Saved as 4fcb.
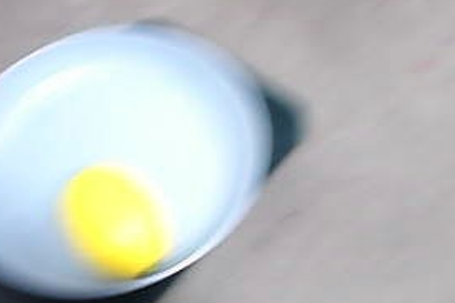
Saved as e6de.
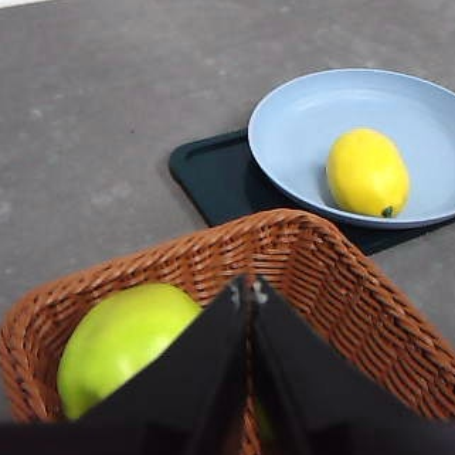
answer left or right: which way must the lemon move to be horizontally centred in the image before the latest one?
Right
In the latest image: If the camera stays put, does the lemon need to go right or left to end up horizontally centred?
Left
